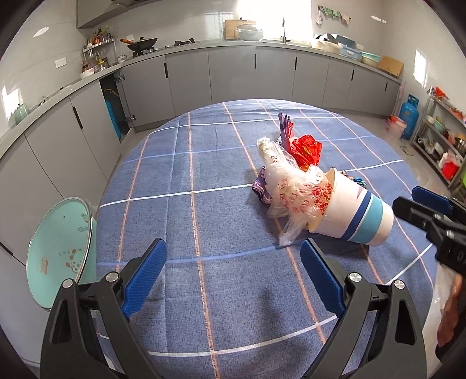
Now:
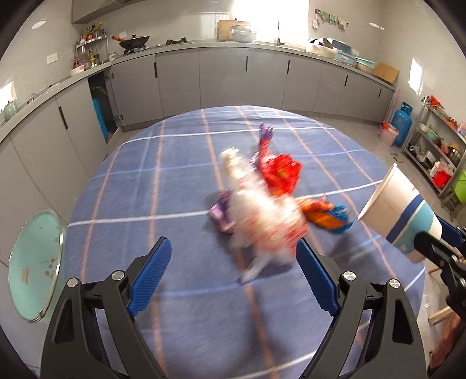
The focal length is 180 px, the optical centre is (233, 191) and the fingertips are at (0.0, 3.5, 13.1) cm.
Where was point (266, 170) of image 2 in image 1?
[292, 148]
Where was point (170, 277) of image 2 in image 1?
[215, 243]
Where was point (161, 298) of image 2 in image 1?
[208, 261]
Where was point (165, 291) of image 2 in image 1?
[211, 255]
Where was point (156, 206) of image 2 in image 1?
[194, 183]
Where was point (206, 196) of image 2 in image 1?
[240, 173]
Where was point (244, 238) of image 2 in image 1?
[279, 207]
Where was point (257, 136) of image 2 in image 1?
[278, 124]
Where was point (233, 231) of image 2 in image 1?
[270, 201]
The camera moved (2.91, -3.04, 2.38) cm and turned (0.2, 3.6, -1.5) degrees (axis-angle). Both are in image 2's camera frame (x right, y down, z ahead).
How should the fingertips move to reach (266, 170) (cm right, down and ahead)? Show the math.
Same point in image 1: (292, 148)
Lens distortion: too large to triangulate
Estimated depth: about 21.8 cm
Right of the camera: about 4.1 cm
Down from the camera: about -2.7 cm
From the fingertips = (right, down, depth) - fingertips = (4.1, -2.7, 21.8) - (0.0, 3.5, 13.1) = (4.1, -6.2, 8.7) cm
Between the fingers? no
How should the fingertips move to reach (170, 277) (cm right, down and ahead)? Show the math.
Same point in image 1: (215, 243)
Lens distortion: too large to triangulate
Estimated depth: about 15.3 cm
Right of the camera: about -6.1 cm
Down from the camera: about 8.3 cm
From the fingertips = (right, down, depth) - fingertips = (-6.1, 8.3, 15.3) - (0.0, 3.5, 13.1) = (-6.1, 4.8, 2.2) cm
Between the fingers? no
